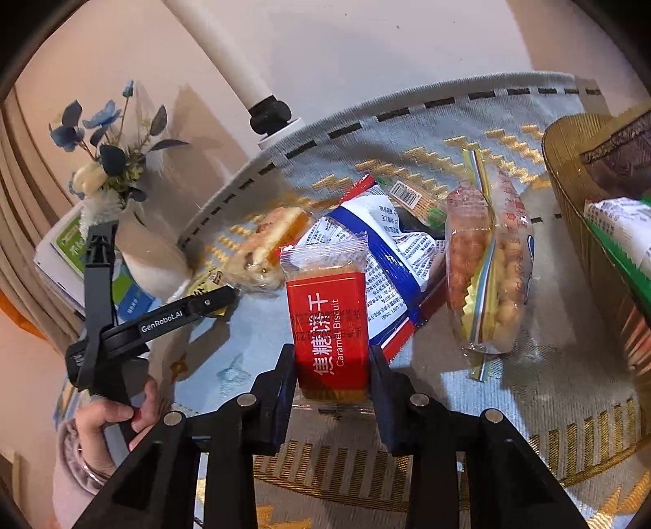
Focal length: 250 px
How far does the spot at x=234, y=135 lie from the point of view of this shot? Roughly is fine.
262 mm
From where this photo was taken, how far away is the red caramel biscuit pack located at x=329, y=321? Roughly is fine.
104 mm
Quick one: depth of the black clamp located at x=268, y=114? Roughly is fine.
167 mm
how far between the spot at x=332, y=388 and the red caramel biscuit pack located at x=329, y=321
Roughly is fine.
31 mm
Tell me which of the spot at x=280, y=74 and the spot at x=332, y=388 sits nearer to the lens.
the spot at x=332, y=388
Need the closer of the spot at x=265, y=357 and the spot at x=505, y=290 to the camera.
the spot at x=505, y=290
